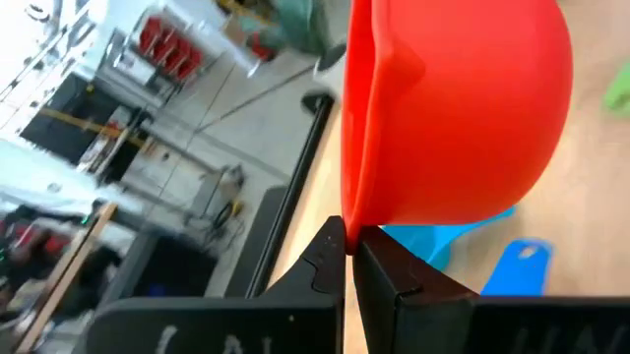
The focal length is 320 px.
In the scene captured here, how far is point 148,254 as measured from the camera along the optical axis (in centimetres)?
223.2

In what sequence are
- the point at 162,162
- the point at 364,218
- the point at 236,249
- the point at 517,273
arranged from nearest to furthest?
the point at 364,218
the point at 517,273
the point at 236,249
the point at 162,162

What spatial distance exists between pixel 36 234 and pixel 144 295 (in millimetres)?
1053

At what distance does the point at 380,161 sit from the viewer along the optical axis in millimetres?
80

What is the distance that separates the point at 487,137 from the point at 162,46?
5175 millimetres

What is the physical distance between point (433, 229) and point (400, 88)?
290 mm

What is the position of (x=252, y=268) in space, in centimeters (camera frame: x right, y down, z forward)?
(-41.6, 57.0, 204.3)

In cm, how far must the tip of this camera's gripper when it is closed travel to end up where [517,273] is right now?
17.9

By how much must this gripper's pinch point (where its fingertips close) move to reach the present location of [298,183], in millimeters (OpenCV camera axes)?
(-44, -13, 466)

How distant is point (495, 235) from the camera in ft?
0.981

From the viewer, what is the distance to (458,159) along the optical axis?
0.263 ft

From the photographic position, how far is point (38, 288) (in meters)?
2.181

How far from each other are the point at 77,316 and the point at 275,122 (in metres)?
2.298

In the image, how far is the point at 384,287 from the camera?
66 millimetres

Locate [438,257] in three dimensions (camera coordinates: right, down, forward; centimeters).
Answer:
(11.2, 7.1, 29.4)

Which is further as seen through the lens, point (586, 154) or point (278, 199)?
point (278, 199)

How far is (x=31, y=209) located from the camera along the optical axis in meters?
2.489

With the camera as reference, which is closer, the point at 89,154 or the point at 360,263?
the point at 360,263

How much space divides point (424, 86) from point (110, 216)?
2747 mm

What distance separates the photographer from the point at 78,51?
393.8 cm

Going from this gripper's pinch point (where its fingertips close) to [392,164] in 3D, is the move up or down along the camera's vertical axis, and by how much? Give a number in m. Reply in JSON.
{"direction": "up", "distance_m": 0.023}

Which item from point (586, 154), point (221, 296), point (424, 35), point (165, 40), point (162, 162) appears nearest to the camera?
point (424, 35)

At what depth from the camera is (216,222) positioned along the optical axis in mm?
2766

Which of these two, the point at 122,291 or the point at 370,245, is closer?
the point at 370,245

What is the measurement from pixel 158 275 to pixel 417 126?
100.69 inches

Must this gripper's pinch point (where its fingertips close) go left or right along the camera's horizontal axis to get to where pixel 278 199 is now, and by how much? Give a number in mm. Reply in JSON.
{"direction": "left", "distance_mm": 291}

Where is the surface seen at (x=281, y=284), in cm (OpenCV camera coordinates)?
(-0.7, 2.1, 6.2)
